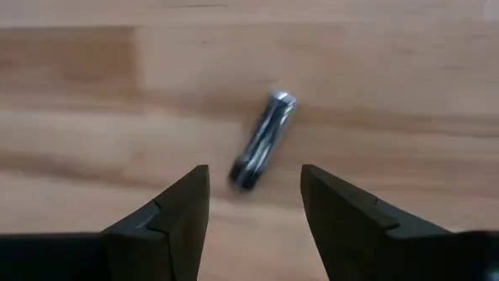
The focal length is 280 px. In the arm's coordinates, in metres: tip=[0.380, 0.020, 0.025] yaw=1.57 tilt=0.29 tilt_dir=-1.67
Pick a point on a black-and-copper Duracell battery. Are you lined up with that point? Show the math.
Black-and-copper Duracell battery: pixel (251, 162)
Where the gripper would land: (269, 153)
Error right in the image ≈ -0.009 m
Error up in the image ≈ -0.005 m
Image right, in the arm's axes = (cos(yaw), sin(yaw)) = (cos(1.57), sin(1.57)) = (0.001, 1.000)
Image up, in the arm's axes = (-sin(yaw), cos(yaw)) = (-1.000, 0.001)
Move = error right · image right + error up · image up = -0.009 · (0.001, 1.000) + (-0.005) · (-1.000, 0.001) = (0.005, -0.009) m
Goal = tip + move = (0.380, 0.020) + (0.005, -0.009) = (0.385, 0.011) m
Distance to move = √(0.005² + (-0.009)²) = 0.010 m
Lined up (within 0.02 m)? 0.010 < 0.02, so yes
